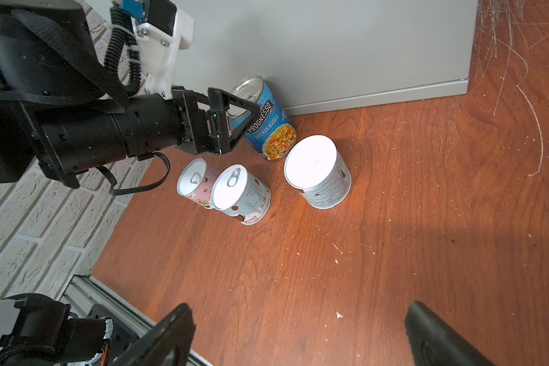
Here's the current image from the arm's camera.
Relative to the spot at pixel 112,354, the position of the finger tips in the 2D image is higher.
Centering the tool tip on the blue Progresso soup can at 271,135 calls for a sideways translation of 40 mm to the left.
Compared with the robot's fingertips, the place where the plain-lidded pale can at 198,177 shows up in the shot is higher.
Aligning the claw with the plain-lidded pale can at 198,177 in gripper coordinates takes 180 mm to the left and 75 mm down.
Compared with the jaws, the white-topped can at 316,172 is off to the right.
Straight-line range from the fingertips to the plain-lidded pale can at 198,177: 366 mm.
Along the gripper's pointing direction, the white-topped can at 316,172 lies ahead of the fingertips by 190 mm.
